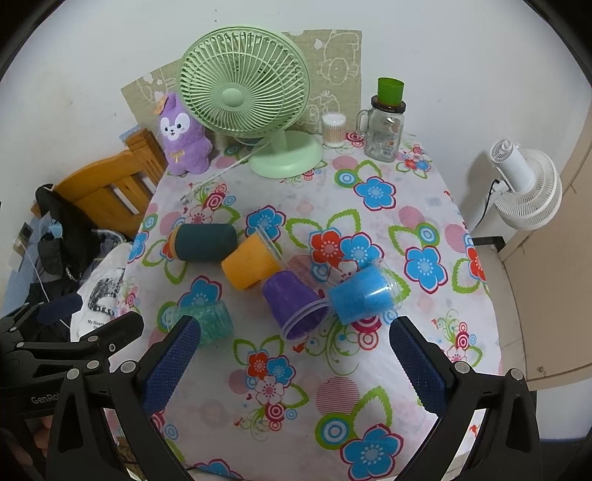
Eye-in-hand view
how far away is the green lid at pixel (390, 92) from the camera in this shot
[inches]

~12.6 inches.

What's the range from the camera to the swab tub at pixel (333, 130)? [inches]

~17.9 inches.

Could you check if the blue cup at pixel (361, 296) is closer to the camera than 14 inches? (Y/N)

Y.

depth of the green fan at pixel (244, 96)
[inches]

~10.5 inches.

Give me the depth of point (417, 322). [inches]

~11.2 inches.

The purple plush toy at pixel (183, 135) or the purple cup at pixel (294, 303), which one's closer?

The purple cup.

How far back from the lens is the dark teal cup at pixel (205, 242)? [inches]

~13.6 inches.

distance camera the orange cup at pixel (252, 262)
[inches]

~12.0 inches.

